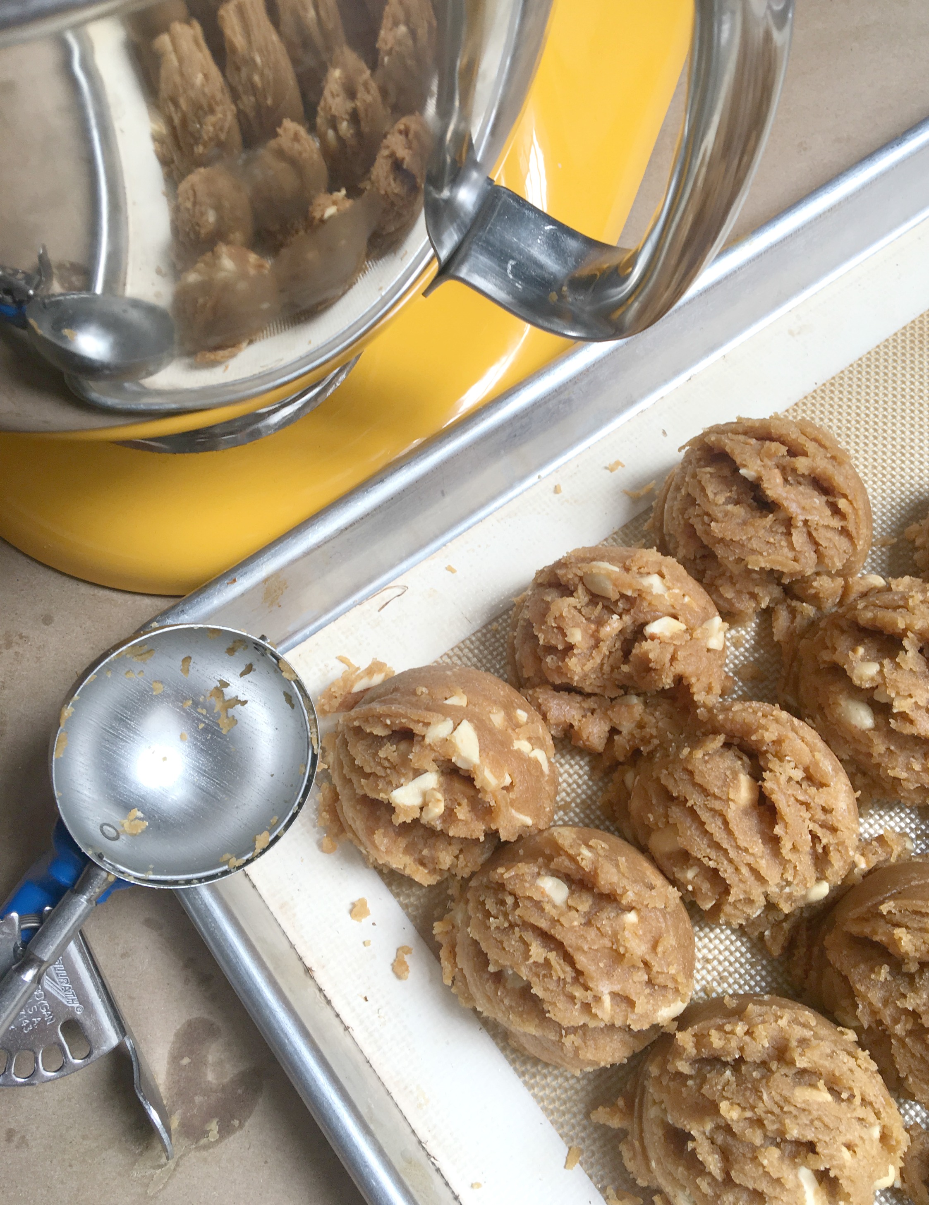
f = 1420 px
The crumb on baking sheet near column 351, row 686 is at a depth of 13.9 inches.
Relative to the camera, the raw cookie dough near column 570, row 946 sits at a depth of 12.2 inches.
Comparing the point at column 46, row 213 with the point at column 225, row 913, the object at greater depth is the point at column 225, row 913.
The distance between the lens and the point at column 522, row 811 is 12.9 inches.
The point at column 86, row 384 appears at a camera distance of 11.1 inches.
